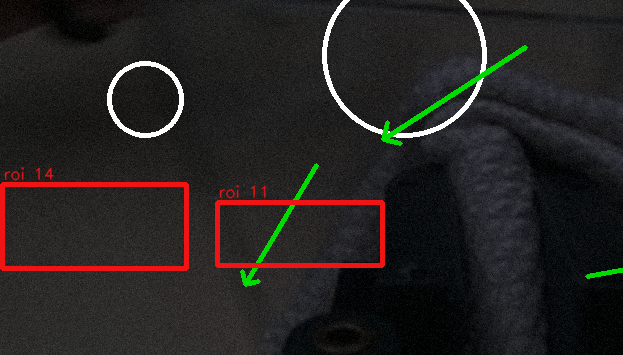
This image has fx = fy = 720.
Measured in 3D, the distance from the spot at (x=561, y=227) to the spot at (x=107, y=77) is 291mm.
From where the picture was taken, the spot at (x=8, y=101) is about 337mm away.
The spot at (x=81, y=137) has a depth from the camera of 309mm.
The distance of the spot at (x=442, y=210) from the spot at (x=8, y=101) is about 292mm.
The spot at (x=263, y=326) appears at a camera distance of 219mm.
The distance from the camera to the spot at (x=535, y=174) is 98mm.
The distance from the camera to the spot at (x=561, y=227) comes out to 83mm.
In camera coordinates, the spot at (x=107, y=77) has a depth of 343mm.
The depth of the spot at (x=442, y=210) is 88mm.
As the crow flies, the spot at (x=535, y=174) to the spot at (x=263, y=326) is 137mm.
